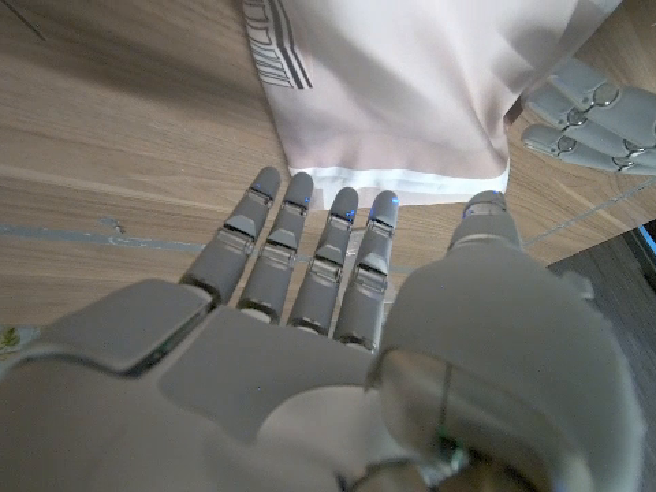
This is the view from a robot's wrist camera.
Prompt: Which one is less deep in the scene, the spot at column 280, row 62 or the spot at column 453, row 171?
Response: The spot at column 280, row 62.

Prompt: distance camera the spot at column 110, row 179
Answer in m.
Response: 0.239 m.

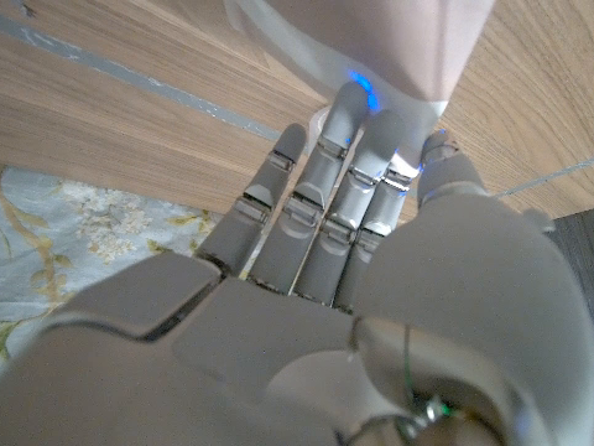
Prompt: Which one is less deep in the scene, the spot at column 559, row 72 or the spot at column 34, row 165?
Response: The spot at column 559, row 72.

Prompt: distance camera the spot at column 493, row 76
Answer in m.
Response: 0.245 m.

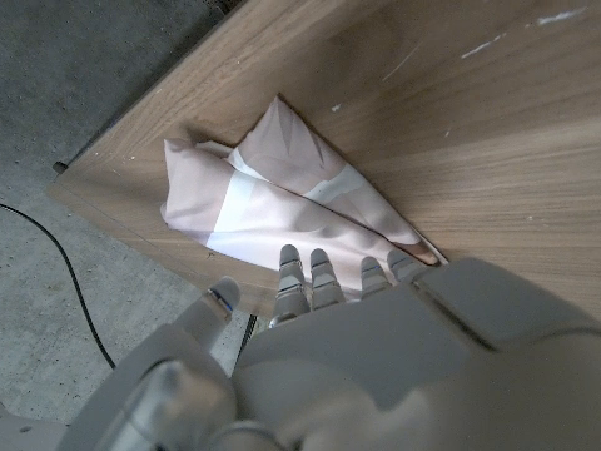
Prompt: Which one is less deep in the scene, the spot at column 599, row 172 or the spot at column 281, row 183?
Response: The spot at column 599, row 172.

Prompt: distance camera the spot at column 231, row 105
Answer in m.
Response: 0.200 m.

